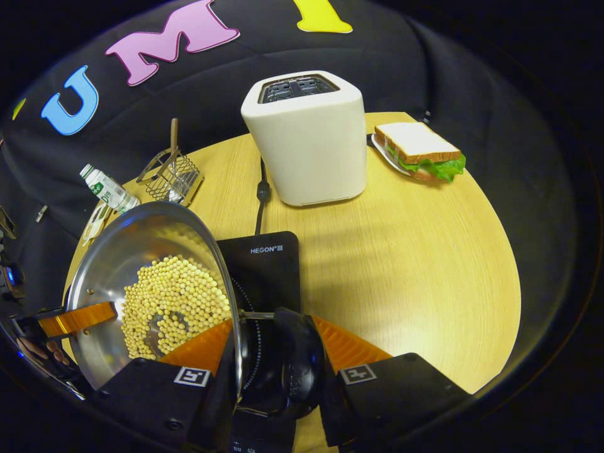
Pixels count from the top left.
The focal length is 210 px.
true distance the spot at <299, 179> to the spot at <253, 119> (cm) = 9.1
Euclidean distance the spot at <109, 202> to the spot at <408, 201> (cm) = 58.0
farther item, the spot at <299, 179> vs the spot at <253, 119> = spot at <299, 179>
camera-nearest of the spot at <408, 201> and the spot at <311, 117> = spot at <311, 117>
